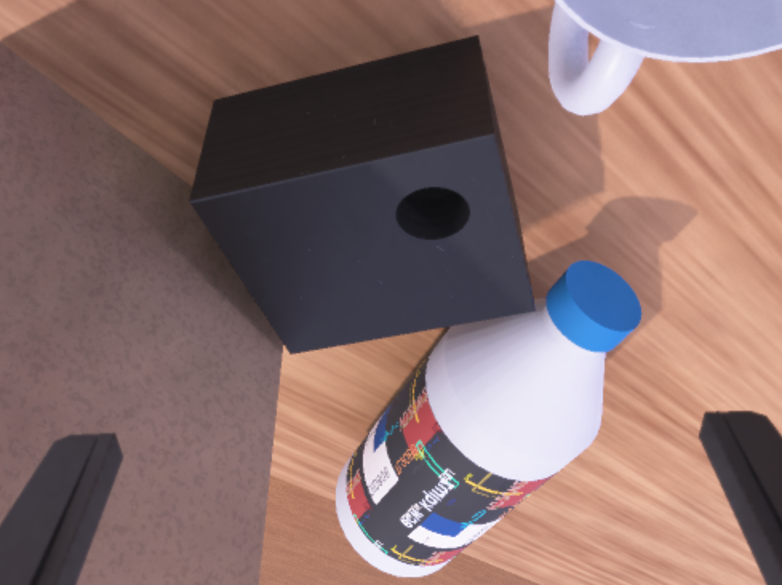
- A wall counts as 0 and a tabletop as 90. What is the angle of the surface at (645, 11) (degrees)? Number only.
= 4
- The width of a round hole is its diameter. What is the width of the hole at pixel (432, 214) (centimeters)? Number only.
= 2
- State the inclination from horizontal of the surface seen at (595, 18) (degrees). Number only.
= 87
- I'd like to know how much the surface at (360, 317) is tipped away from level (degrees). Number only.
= 0
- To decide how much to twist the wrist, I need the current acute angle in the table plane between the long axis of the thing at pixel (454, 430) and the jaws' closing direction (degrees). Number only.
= 66
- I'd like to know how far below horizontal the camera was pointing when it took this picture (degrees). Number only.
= 39
